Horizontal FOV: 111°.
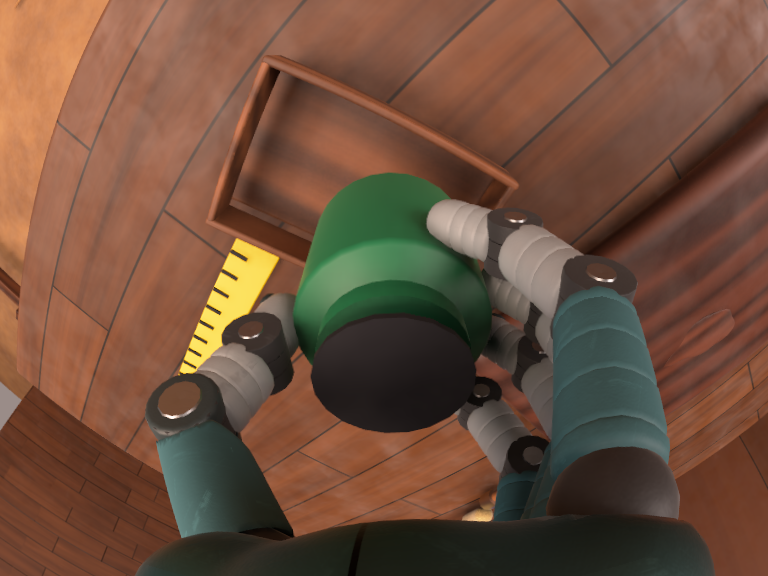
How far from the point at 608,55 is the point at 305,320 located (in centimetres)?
23.7

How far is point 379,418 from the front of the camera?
0.120 m

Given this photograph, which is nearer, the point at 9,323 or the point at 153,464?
the point at 153,464

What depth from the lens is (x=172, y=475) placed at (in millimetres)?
76

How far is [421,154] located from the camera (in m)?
0.230

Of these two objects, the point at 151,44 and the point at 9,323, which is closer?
the point at 151,44

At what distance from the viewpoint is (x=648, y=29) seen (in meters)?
0.176

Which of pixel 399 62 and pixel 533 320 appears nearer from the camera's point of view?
pixel 533 320

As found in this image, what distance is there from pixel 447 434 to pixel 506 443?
0.921ft

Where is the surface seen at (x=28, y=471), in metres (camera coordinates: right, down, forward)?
(-1.146, 0.592, 0.809)

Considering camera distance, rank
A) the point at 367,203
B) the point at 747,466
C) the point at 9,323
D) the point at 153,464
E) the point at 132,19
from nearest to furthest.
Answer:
1. the point at 367,203
2. the point at 132,19
3. the point at 153,464
4. the point at 747,466
5. the point at 9,323

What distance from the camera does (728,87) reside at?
18.5cm

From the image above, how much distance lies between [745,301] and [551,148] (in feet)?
0.763

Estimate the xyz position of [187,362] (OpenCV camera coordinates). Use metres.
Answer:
(-0.185, 0.070, 0.338)

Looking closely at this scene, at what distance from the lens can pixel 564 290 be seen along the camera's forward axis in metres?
0.079

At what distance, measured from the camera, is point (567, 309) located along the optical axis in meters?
0.072

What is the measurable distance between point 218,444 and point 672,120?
310 millimetres

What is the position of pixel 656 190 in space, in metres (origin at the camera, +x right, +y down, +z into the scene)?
(0.199, -0.071, 0.236)

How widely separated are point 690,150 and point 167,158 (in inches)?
14.79

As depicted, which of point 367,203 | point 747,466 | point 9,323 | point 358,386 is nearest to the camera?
point 358,386

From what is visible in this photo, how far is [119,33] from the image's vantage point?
0.186 meters

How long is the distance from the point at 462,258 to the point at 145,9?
0.840 ft

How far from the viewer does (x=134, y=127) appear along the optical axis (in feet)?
0.736
